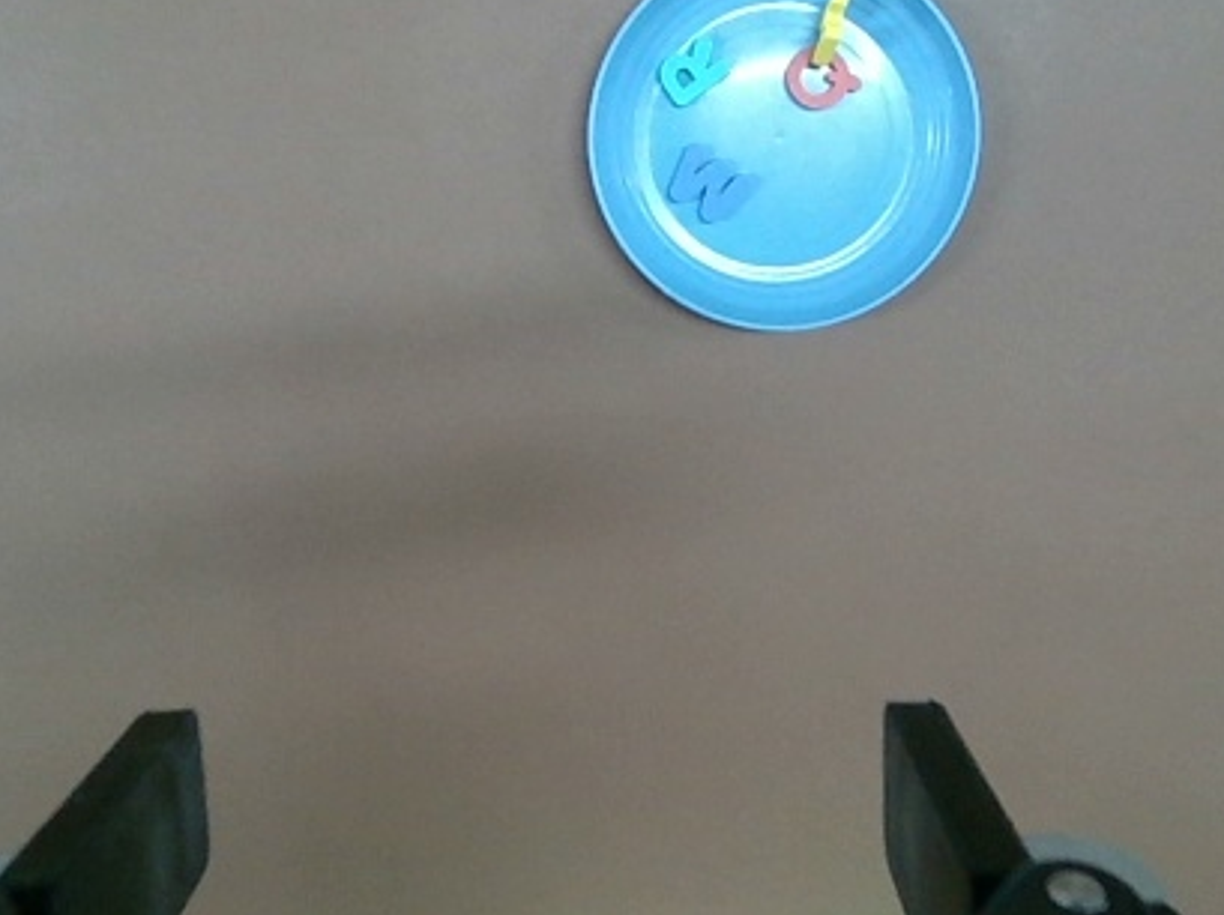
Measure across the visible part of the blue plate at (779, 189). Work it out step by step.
Physical size ≈ 19.6 cm
Edges: (591, 134), (980, 134)
Size in pixels = 980 − 591 = 389 px
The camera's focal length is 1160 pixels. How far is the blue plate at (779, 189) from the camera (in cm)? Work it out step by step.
Depth = focal length × physical size ÷ size in pixels = 1160 × 19.6 ÷ 389 = 58.4 cm
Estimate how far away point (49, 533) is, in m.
0.66
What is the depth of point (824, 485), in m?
0.64
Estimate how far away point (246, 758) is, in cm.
67.4
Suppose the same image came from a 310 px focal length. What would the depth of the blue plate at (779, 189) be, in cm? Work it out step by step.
Depth = focal length × physical size ÷ size in pixels = 310 × 19.6 ÷ 389 = 15.6 cm
